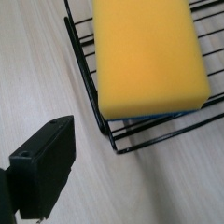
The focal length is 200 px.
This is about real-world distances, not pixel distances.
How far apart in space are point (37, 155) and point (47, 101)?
0.145 metres

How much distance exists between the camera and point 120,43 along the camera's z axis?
0.133m

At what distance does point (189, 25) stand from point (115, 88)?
0.068 m

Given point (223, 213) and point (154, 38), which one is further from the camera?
point (223, 213)

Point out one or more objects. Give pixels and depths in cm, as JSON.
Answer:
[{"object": "yellow rectangular sponge", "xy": [146, 56], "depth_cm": 12.8}]

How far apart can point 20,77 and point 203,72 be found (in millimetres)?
175

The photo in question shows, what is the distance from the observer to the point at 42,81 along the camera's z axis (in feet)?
0.692

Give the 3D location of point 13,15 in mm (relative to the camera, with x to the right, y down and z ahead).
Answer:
(-110, -109, 239)

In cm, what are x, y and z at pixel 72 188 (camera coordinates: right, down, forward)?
(-3.4, 6.6, 17.8)

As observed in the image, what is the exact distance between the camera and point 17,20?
0.236 metres

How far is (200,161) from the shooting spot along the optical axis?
172mm

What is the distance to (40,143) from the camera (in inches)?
2.83

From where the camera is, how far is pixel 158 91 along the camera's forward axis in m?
0.121

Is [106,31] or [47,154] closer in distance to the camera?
[47,154]

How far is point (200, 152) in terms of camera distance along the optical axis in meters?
0.174

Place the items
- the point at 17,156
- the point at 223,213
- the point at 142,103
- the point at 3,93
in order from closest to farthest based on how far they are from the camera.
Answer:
the point at 17,156, the point at 142,103, the point at 223,213, the point at 3,93

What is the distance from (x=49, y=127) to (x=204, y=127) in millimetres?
146

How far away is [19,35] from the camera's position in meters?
0.230
